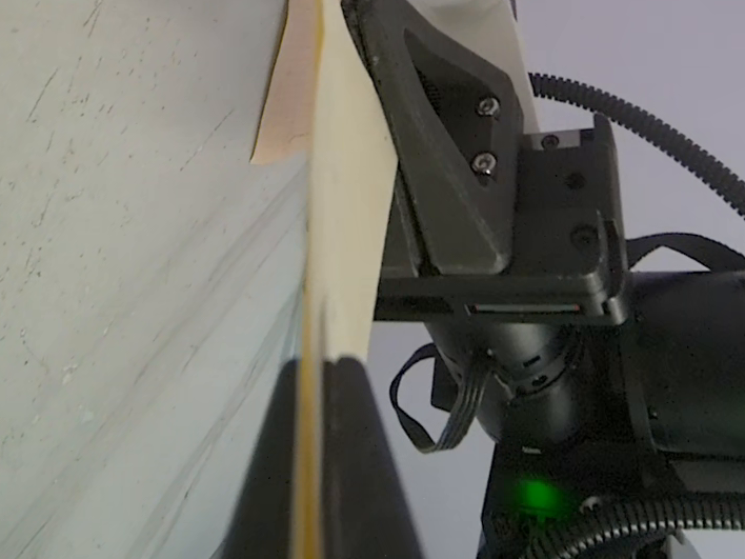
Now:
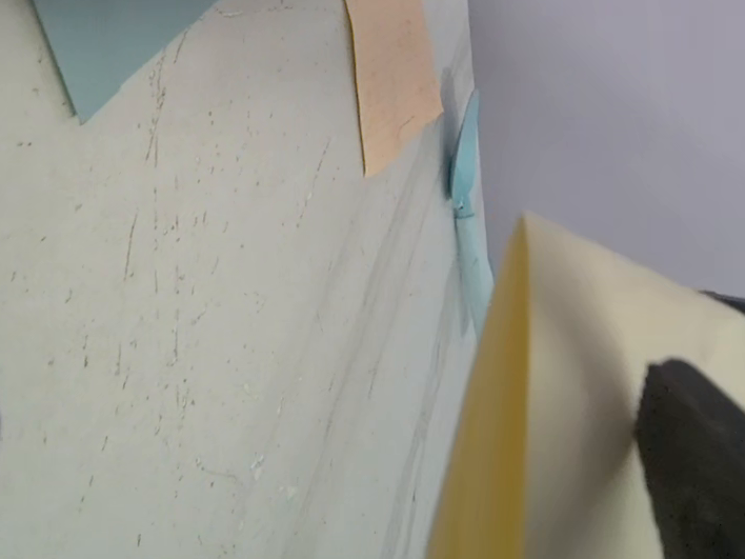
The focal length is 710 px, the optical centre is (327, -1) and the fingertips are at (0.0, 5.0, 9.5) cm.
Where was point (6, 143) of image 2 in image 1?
out of view
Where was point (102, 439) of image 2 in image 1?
out of view
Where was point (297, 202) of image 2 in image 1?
[187, 147]
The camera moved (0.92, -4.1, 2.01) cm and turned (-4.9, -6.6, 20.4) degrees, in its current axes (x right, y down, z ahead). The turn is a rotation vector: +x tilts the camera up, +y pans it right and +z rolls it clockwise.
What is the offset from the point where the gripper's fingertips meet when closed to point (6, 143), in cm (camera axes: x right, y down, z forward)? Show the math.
Match in image 1: out of view, so can't triangulate
Estimated depth ≈ 19.9 cm
Right of the camera ≈ -9.0 cm
Down from the camera ≈ 3.8 cm
From the fingertips = (right, down, depth) − fingertips = (-9.0, 3.8, 19.9) − (0.0, 5.0, 9.5) = (-9.0, -1.2, 10.4) cm
Between the fingers? no
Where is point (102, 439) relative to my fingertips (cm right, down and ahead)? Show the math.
Match in image 1: out of view, so can't triangulate
Estimated depth ≈ 22.4 cm
Right of the camera ≈ -7.1 cm
Down from the camera ≈ 13.0 cm
From the fingertips = (right, down, depth) − fingertips = (-7.1, 13.0, 22.4) − (0.0, 5.0, 9.5) = (-7.1, 8.0, 12.9) cm
Between the fingers? no
